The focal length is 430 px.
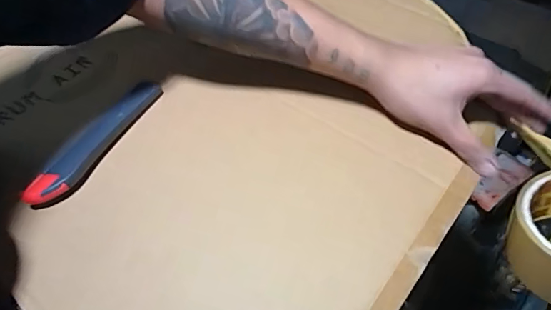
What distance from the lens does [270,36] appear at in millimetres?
371

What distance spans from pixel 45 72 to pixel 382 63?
357 mm

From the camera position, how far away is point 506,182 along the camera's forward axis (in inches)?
53.29

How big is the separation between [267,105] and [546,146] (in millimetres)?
250

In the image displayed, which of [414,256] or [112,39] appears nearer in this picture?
[414,256]

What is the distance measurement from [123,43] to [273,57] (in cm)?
19.5

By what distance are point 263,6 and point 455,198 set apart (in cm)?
22.6

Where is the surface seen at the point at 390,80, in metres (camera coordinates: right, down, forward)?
(0.098, -0.064, 0.369)

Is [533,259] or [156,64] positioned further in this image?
[156,64]

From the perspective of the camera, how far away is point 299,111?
16.53 inches

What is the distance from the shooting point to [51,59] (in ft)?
1.573

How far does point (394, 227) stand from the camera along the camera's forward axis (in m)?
0.341

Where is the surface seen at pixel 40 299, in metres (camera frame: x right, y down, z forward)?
(-0.180, 0.111, 0.329)

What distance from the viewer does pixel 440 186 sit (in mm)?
360

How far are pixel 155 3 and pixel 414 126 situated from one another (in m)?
0.251

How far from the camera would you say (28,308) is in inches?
12.76

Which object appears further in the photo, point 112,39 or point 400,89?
point 112,39

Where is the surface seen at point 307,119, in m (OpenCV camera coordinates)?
(0.031, -0.034, 0.414)

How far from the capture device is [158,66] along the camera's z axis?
0.470 meters

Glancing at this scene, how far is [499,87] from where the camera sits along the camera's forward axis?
0.359 m

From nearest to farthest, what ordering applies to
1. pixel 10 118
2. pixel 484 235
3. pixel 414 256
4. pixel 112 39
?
pixel 414 256, pixel 10 118, pixel 112 39, pixel 484 235

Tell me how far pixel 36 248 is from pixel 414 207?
0.312m

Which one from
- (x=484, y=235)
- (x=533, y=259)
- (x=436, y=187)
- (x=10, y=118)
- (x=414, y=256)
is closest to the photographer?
(x=533, y=259)
